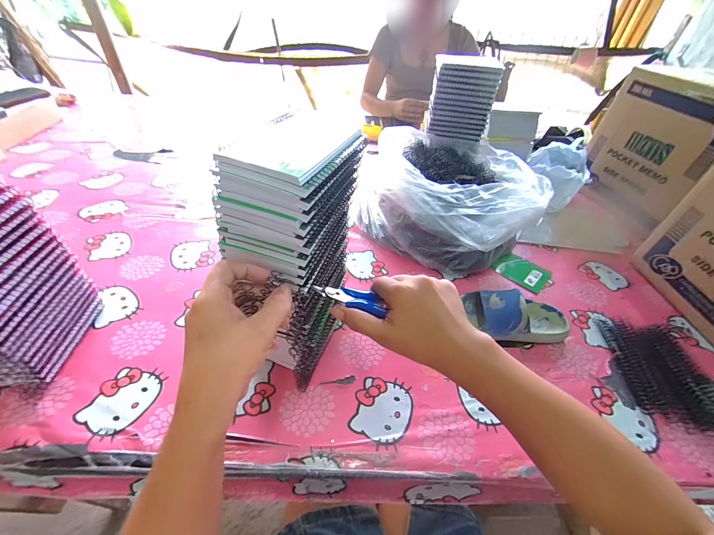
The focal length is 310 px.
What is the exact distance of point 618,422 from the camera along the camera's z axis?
0.40 meters

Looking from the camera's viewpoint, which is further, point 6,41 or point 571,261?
point 6,41

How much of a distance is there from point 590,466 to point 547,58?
7.058ft

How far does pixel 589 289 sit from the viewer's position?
1.889ft

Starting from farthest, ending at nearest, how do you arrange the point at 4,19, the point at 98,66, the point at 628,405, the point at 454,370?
the point at 98,66
the point at 4,19
the point at 628,405
the point at 454,370

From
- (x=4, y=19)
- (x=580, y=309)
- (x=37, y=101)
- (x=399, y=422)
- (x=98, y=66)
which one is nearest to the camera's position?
(x=399, y=422)

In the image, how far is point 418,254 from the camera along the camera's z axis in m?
0.57

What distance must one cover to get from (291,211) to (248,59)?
195.0cm

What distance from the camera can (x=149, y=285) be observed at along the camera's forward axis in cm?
50.9

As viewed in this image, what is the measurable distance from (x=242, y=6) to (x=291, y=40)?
32.4 cm

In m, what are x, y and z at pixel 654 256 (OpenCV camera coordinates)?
(0.577, -0.022, 0.595)

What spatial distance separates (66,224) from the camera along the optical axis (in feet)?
1.97

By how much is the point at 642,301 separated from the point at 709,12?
7.242 feet

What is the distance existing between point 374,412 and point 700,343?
556 mm

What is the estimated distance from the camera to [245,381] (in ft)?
0.71

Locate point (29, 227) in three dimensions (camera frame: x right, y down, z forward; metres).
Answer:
(-0.373, -0.046, 0.349)

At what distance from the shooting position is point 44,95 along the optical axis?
35.87 inches

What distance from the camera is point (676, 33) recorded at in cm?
180.2

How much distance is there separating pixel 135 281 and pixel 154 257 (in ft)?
0.20

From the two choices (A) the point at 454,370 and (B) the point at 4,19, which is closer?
(A) the point at 454,370

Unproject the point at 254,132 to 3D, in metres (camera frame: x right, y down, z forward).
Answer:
(-0.333, -0.438, 0.998)

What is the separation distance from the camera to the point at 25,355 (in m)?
0.35

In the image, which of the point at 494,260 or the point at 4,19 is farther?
the point at 4,19
